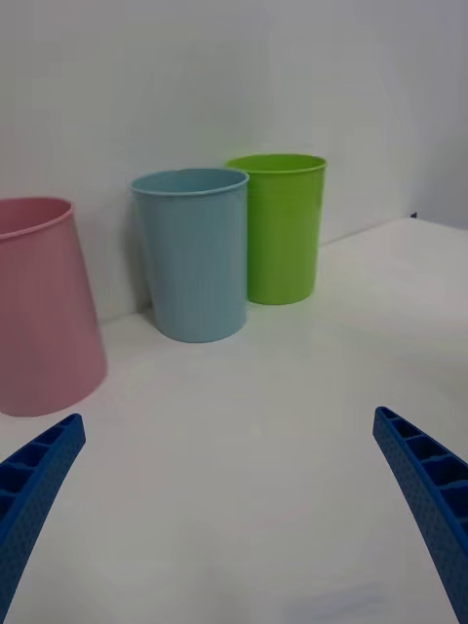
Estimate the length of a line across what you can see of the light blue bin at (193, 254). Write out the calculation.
Physical size ≈ 26.2 cm
Edges: (190, 169), (190, 342)
Apparent size = 342 − 169 = 173 px
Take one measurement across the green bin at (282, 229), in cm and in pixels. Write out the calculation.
Physical size ≈ 25.8 cm
Edges: (276, 154), (276, 304)
Apparent size = 304 − 154 = 150 px
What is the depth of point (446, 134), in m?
0.94
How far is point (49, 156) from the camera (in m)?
0.49
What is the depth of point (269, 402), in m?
0.46
